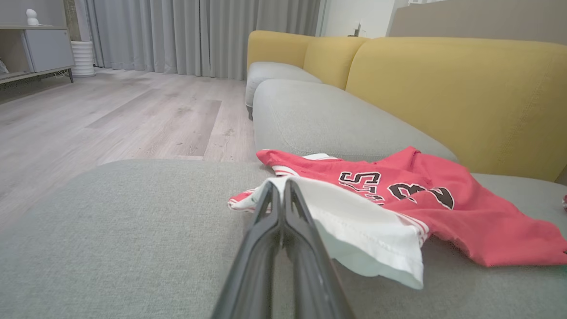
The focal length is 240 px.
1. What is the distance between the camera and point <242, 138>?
149.0 cm
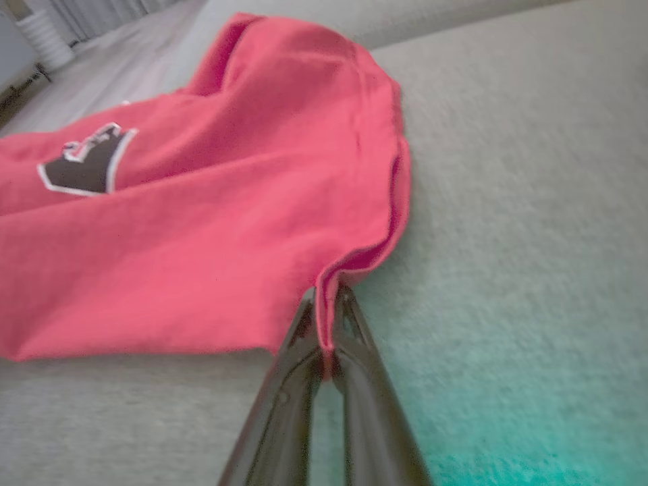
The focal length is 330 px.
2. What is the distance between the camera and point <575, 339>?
8.5 cm
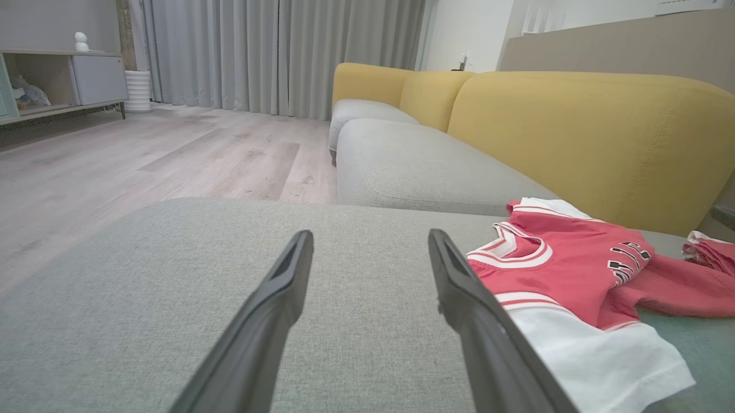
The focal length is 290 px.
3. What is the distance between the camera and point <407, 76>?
265.4 cm
